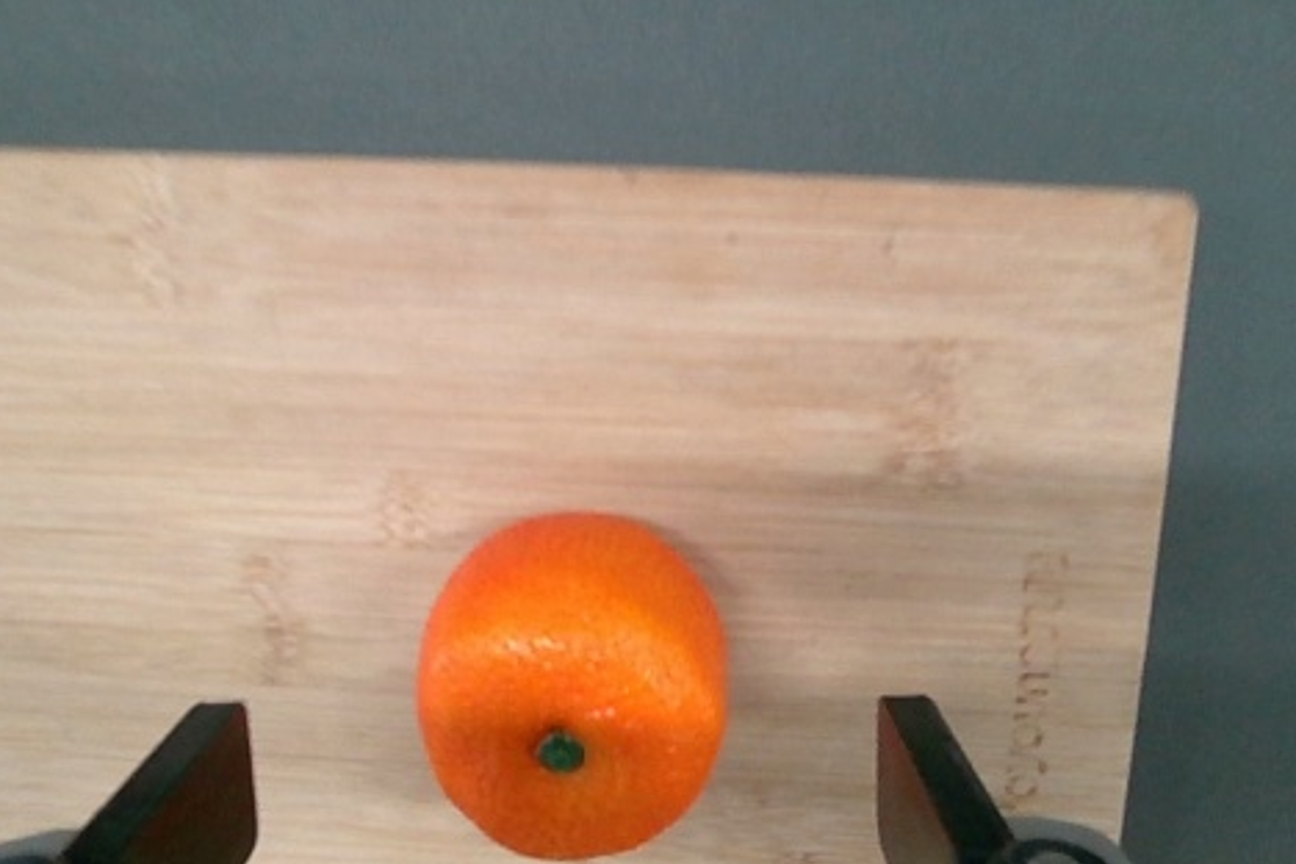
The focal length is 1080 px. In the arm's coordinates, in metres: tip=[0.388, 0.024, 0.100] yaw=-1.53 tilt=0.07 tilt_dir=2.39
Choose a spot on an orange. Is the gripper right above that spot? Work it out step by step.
Orange: at (577, 643)
Going straight down, the gripper lands at: (593, 657)
Offset right in the image ≈ -0.003 m
Offset up in the image ≈ 0.002 m
Image right, in the arm's axes = (cos(yaw), sin(yaw)) = (cos(-1.53), sin(-1.53)) = (0.041, -0.999)
Image up, in the arm's axes = (-sin(yaw), cos(yaw)) = (0.999, 0.041)
Move = offset right · image right + offset up · image up = -0.003 · (0.041, -0.999) + 0.002 · (0.999, 0.041) = (0.002, 0.003) m
Target = tip + move = (0.388, 0.024) + (0.002, 0.003) = (0.390, 0.027) m
Length of the move = √(0.002² + 0.003²) = 0.004 m
Lined up (within 0.02 m)? 0.004 < 0.02, so yes
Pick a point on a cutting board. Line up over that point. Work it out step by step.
Cutting board: at (170, 427)
Going straight down, the gripper lands at: (593, 657)
Offset right in the image ≈ -0.107 m
Offset up in the image ≈ 0.035 m
Image right, in the arm's axes = (cos(yaw), sin(yaw)) = (cos(-1.53), sin(-1.53)) = (0.041, -0.999)
Image up, in the arm's axes = (-sin(yaw), cos(yaw)) = (0.999, 0.041)
Move = offset right · image right + offset up · image up = -0.107 · (0.041, -0.999) + 0.035 · (0.999, 0.041) = (0.031, 0.108) m
Target = tip + move = (0.388, 0.024) + (0.031, 0.108) = (0.419, 0.132) m
Length of the move = √(0.031² + 0.108²) = 0.112 m
Lined up already (within 0.02 m)? 0.112 ≥ 0.02, so no
